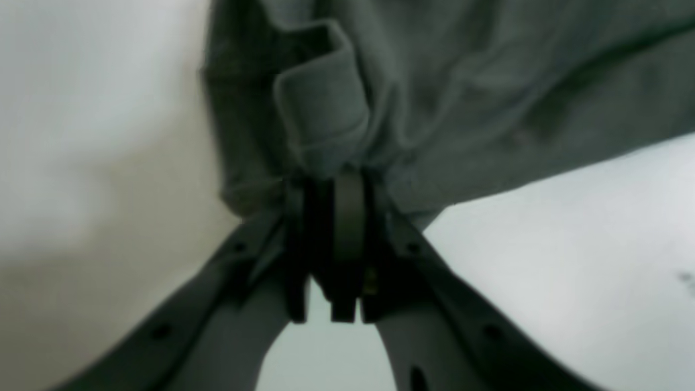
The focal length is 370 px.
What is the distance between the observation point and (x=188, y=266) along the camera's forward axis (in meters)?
0.185

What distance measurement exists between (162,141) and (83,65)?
65 millimetres

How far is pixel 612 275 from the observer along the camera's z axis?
167 mm

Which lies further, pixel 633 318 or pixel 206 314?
pixel 633 318

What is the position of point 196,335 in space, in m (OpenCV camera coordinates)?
(-0.025, 0.023, 0.059)

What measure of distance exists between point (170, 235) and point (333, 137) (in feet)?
0.385

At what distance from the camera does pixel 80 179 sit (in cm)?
19.4

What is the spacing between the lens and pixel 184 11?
0.194 metres

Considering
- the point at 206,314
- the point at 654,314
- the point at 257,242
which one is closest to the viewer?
the point at 206,314

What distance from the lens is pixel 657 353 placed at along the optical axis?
0.534 ft

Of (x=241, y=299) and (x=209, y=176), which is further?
(x=209, y=176)

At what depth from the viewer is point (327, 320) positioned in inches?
7.01

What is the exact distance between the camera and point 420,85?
154 mm

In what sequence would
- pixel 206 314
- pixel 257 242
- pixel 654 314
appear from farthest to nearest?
1. pixel 654 314
2. pixel 257 242
3. pixel 206 314

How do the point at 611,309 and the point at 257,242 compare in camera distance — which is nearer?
the point at 257,242

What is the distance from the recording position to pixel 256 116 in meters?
0.159

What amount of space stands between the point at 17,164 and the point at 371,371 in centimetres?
22.6

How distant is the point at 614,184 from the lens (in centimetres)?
17.1

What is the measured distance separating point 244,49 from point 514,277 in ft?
0.522

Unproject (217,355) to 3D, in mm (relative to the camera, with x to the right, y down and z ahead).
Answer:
(-24, 30, 65)

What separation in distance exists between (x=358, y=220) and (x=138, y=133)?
15.4 cm

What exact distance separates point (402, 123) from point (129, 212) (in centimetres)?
15.0

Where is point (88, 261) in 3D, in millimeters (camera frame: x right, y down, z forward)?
(-142, 36, 191)
